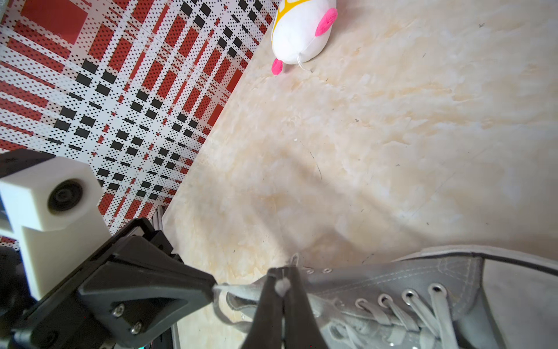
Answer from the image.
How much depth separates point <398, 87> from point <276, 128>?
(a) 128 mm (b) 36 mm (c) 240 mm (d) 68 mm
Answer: (a) 128 mm
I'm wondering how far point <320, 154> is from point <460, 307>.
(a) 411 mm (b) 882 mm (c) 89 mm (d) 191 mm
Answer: (d) 191 mm
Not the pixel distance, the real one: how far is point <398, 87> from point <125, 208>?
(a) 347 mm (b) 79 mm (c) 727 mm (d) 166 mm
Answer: (c) 727 mm
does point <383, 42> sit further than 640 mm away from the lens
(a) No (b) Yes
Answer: (a) No
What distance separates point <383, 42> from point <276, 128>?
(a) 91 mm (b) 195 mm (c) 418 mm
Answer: (b) 195 mm
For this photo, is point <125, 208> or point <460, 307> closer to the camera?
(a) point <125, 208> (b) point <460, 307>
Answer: (b) point <460, 307>
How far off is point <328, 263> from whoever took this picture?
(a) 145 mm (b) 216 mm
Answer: (b) 216 mm
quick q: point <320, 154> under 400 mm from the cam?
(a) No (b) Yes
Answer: (b) Yes
